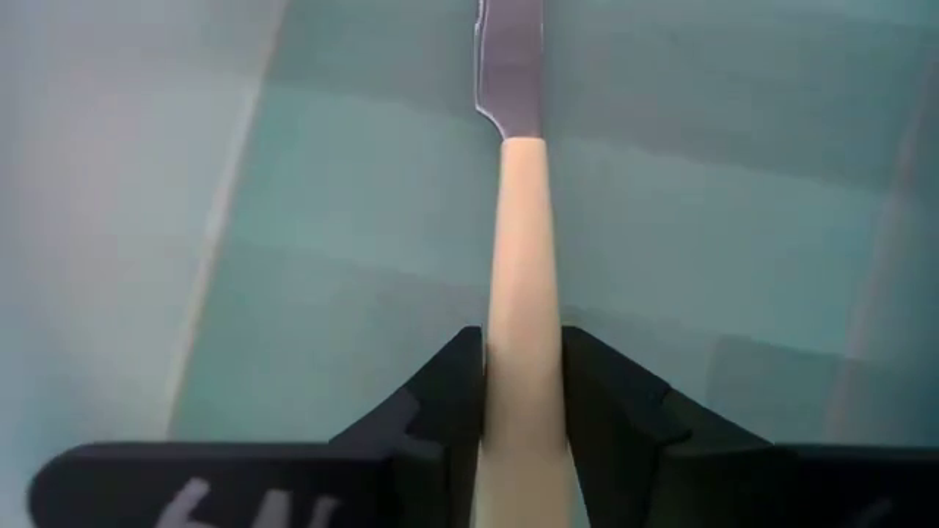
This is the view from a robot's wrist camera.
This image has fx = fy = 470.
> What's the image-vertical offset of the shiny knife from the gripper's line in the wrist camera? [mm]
14 millimeters down.
